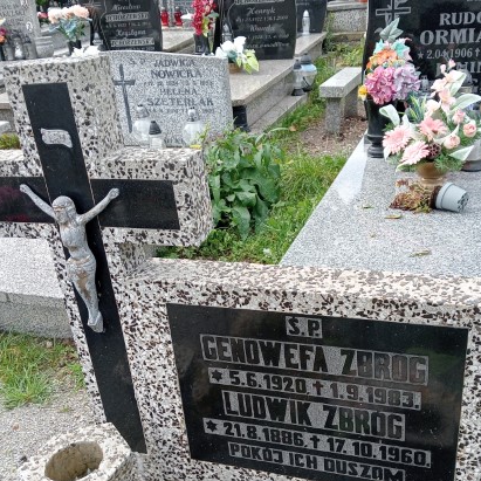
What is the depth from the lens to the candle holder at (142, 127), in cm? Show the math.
Edge pixels: (143, 105), (139, 145)
Real size parallel to the image plane: about 27.4 cm
Size in pixels = sqrt((143 - 139)^2 + (145 - 105)^2) = 40 px
Focal length: about 600 px
Depth = focal length * real size / size in pixels = 600 * 27.4 / 40 = 411.0 cm
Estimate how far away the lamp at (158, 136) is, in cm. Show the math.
Edge pixels: (152, 119), (159, 149)
Real size parallel to the image plane: about 19.2 cm
Size in pixels = sqrt((159 - 152)^2 + (149 - 119)^2) = 31 px
Depth = focal length * real size / size in pixels = 600 * 19.2 / 31 = 371.6 cm
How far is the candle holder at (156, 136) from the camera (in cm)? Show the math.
Edge pixels: (154, 120), (156, 149)
Real size parallel to the image plane: about 18.7 cm
Size in pixels = sqrt((156 - 154)^2 + (149 - 120)^2) = 29 px
Depth = focal length * real size / size in pixels = 600 * 18.7 / 29 = 386.9 cm
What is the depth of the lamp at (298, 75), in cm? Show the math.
Edge pixels: (297, 59), (297, 96)
Real size parallel to the image plane: about 36.2 cm
Size in pixels = 96 - 59 = 37 px
Depth = focal length * real size / size in pixels = 600 * 36.2 / 37 = 587.0 cm
